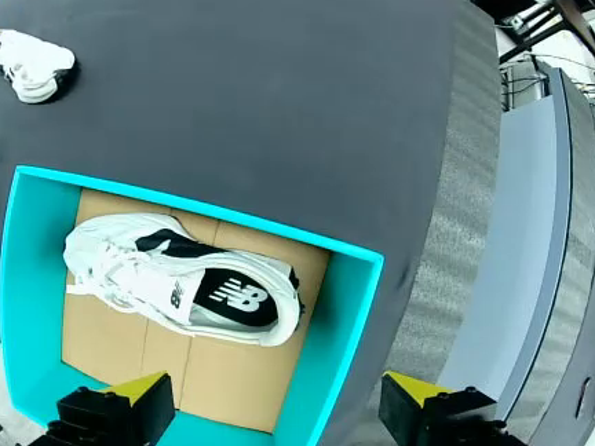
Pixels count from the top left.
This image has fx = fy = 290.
Looking at the spot at (154,317) and the spot at (464,270), the one further back is the spot at (464,270).
Looking at the spot at (296,220) and the spot at (280,299), the one further back is the spot at (296,220).
Looking at the spot at (328,102) and the spot at (79,248), the one further back is the spot at (328,102).
Measured from the camera, the spot at (208,326) is 265 millimeters away.
As the crow flies, the spot at (79,248) to the spot at (464,270) is 540 millimeters.
In the real scene, the spot at (280,299) and the spot at (296,220) are separated by 136 millimeters, point to point.
